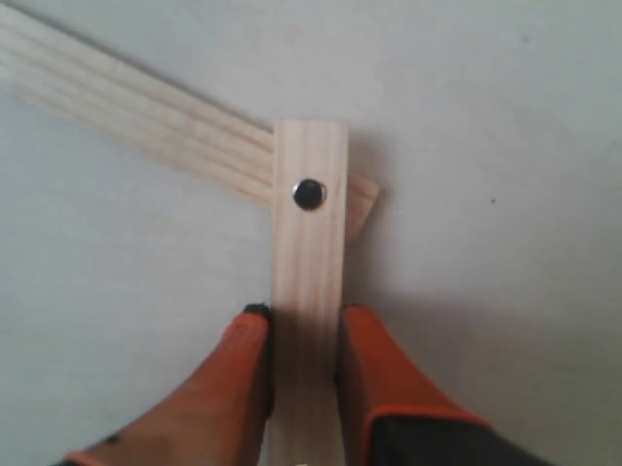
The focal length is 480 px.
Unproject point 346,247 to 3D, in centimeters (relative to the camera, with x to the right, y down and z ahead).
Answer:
(1.0, 0.9, 12.6)

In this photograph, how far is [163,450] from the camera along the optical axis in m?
0.06

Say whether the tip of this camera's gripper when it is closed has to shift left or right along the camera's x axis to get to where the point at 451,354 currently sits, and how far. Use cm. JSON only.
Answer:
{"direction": "right", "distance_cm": 4.3}

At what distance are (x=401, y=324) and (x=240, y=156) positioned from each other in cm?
6.7

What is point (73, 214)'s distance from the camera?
118 millimetres

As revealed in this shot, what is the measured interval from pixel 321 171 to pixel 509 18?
0.236 feet

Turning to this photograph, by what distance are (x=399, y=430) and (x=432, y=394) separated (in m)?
0.01

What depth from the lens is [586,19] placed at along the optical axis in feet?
0.45

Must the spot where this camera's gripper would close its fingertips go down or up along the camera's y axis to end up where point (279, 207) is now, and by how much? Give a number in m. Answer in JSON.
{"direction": "up", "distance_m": 0.033}

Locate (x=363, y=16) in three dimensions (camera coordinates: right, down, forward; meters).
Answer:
(0.014, -0.051, 0.124)

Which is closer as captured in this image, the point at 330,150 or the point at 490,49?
the point at 330,150

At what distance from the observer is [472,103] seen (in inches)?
5.24

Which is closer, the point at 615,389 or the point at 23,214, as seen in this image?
the point at 23,214

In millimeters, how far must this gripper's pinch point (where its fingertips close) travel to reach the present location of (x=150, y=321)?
41

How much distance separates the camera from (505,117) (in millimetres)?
135

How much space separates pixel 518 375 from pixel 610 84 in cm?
9.0

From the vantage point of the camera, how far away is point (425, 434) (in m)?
0.07

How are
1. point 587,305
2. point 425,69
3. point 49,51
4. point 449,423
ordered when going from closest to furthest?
1. point 449,423
2. point 49,51
3. point 425,69
4. point 587,305

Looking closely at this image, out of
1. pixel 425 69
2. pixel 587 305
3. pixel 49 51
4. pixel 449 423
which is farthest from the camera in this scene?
pixel 587 305

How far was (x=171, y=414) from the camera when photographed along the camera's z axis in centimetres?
6.8

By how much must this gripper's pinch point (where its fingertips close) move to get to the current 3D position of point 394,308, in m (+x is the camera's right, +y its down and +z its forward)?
(0.025, -0.005, 0.017)

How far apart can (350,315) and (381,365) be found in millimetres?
25

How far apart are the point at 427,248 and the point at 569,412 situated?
0.245 feet

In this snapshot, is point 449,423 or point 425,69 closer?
point 449,423

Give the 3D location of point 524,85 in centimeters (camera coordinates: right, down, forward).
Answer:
(6.0, -3.6, 13.5)

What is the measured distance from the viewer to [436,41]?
129 mm

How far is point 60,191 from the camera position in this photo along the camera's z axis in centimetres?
11.6
